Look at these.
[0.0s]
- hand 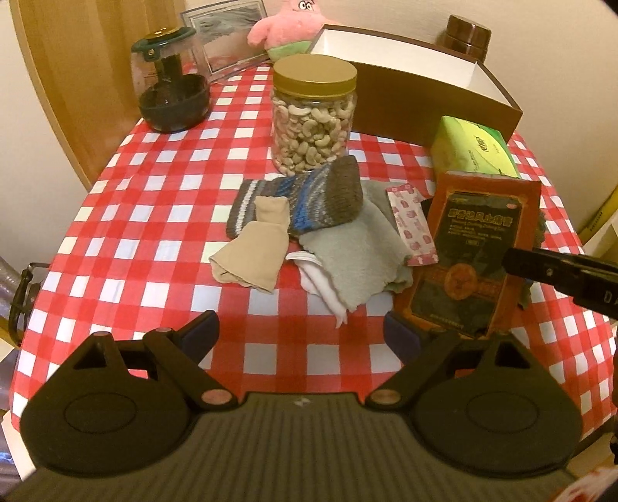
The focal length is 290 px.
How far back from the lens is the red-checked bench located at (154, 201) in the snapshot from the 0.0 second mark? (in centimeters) The depth of the red-checked bench located at (154, 201) in the snapshot from the 0.0 second mark is 33.6 cm.
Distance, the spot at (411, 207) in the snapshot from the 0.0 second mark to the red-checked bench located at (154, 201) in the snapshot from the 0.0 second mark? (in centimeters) Straight-line distance, the spot at (411, 207) in the snapshot from the 0.0 second mark to the red-checked bench located at (154, 201) in the snapshot from the 0.0 second mark: 30.5 cm.
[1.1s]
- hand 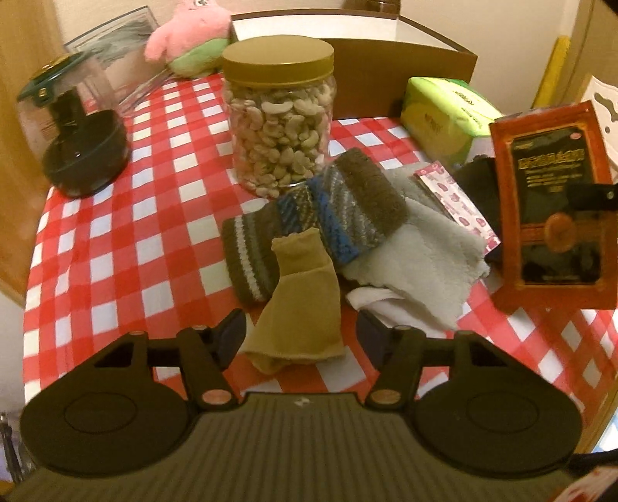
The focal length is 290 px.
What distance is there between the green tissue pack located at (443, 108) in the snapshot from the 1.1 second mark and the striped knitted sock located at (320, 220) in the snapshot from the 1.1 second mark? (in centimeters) The actual distance between the green tissue pack located at (443, 108) in the snapshot from the 1.1 second mark and the striped knitted sock located at (320, 220) in the snapshot from the 1.1 second mark is close to 20.4 cm.
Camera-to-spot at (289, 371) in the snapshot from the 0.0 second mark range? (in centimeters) The camera sees the spot at (289, 371) in the snapshot from the 0.0 second mark at a depth of 22.7 cm.
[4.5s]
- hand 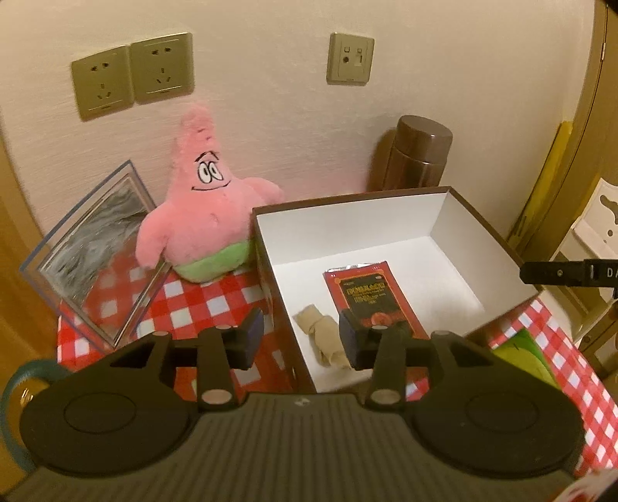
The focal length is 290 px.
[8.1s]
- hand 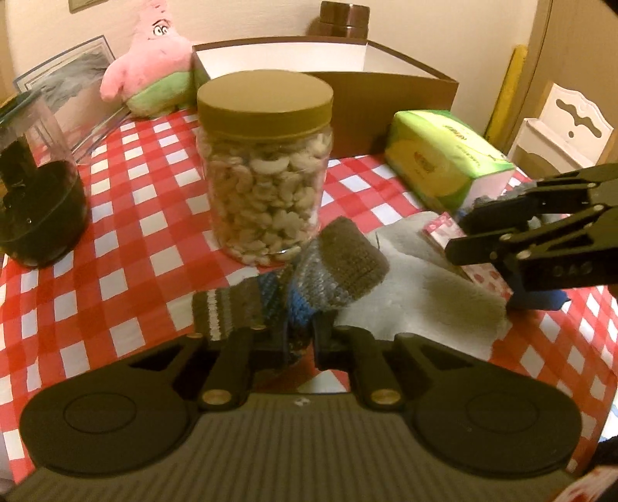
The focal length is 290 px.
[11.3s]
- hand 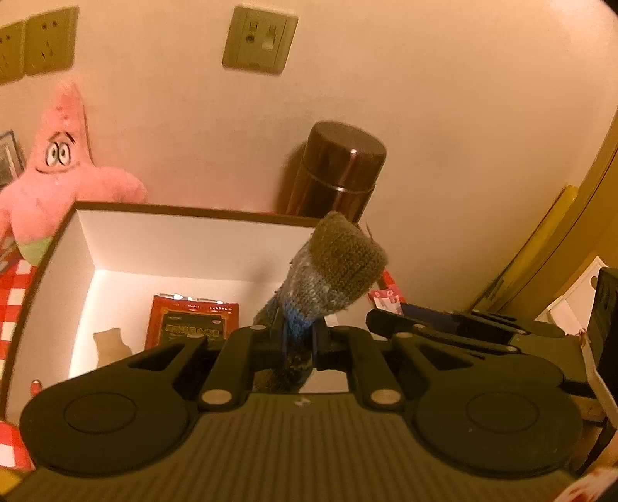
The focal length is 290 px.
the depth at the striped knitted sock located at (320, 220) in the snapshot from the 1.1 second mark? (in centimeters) The depth of the striped knitted sock located at (320, 220) in the snapshot from the 1.1 second mark is 21.1 cm.
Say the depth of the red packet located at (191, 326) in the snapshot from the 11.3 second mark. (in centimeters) From where the picture was taken, the red packet located at (191, 326) in the snapshot from the 11.3 second mark is about 31.3 cm away.
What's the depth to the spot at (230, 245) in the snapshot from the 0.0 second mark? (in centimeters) The distance between the lens and the spot at (230, 245) in the snapshot from the 0.0 second mark is 26.8 cm.
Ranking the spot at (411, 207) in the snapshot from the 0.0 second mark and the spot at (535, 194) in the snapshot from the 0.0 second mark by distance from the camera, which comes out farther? Measured from the camera, the farther of the spot at (411, 207) in the snapshot from the 0.0 second mark and the spot at (535, 194) in the snapshot from the 0.0 second mark is the spot at (411, 207) in the snapshot from the 0.0 second mark.
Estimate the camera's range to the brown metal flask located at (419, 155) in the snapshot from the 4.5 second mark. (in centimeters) Along the camera's viewing axis, the brown metal flask located at (419, 155) in the snapshot from the 4.5 second mark is 47.0 cm out.
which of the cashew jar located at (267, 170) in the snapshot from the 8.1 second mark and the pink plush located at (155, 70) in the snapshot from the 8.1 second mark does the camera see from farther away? For the cashew jar located at (267, 170) in the snapshot from the 8.1 second mark versus the pink plush located at (155, 70) in the snapshot from the 8.1 second mark, the deeper object is the pink plush.
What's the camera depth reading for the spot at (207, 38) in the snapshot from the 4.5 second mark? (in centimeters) The camera is separated from the spot at (207, 38) in the snapshot from the 4.5 second mark by 30.1 cm.
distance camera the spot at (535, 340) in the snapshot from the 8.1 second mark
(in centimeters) Measured from the camera, the spot at (535, 340) in the snapshot from the 8.1 second mark is 20.1 cm away.
